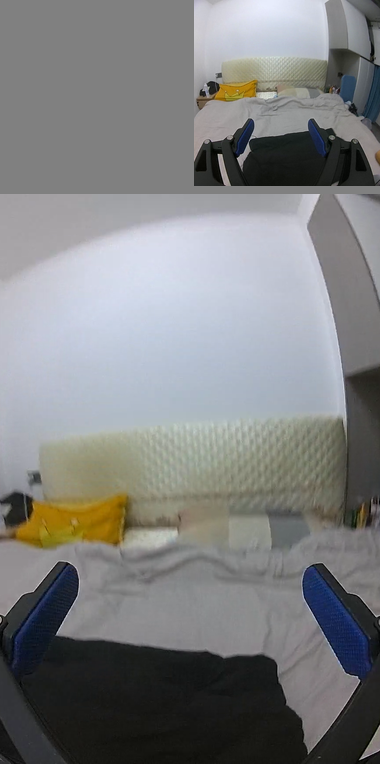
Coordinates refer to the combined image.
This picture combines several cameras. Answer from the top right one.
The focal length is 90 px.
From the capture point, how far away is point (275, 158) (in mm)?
280

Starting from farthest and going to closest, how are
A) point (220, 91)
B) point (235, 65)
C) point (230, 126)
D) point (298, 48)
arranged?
1. point (298, 48)
2. point (235, 65)
3. point (220, 91)
4. point (230, 126)

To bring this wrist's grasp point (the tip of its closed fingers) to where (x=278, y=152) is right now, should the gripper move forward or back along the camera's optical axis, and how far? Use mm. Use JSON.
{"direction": "forward", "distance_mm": 183}

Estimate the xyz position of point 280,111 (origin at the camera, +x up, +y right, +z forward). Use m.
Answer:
(-0.176, -0.064, 0.835)

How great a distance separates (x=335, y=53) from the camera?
1.318 m

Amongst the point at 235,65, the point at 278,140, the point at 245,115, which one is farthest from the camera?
the point at 235,65

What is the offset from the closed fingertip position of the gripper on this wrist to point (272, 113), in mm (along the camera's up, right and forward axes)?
(-152, -122, 659)

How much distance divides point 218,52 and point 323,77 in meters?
1.876

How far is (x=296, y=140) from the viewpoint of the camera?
1.235 feet

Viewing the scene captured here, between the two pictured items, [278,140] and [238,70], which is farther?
[238,70]

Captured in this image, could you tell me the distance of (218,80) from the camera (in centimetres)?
122.8

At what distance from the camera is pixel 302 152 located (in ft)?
1.006

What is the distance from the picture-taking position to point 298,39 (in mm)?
1228

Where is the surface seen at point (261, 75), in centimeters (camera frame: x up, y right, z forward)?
(26.9, -37.6, 125.4)

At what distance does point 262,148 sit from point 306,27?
1661 millimetres

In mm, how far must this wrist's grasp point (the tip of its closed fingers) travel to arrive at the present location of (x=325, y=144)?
78

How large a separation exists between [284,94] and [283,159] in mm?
843

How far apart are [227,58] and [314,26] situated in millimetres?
1567

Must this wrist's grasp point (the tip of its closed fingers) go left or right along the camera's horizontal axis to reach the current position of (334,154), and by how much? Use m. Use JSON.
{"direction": "right", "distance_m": 0.049}

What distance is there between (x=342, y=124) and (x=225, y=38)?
1.962 m

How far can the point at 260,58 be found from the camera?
3.871 feet

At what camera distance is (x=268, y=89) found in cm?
133.6

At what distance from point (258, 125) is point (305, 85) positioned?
1.006m

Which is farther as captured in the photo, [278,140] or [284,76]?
[284,76]

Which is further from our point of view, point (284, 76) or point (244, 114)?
point (284, 76)

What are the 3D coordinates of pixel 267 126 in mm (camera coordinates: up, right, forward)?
(-260, -148, 634)

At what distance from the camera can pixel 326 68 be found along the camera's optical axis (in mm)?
1390
